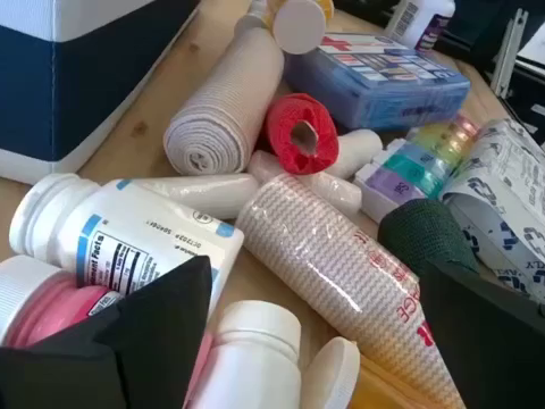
Query: How far laterally do the gripper fingers have to travel to be aligned with the white bottles at column 254, row 361? (Unit: meters)
Result: Left: 0.020 meters
Query: How much left-right adjustment before the fingers are lined up with the pill organiser at column 428, row 159? (Unit: meters)
Result: Right: 0.112 meters
Query: Looking down the gripper's axis, how far ahead of the tips is the pill organiser at column 428, row 159? (Unit: meters)
Result: 0.208 meters
Query: find the forward offset of the white bottles at column 254, row 361 from the fingertips along the approach axis
(Unit: meters)
Result: 0.012 meters
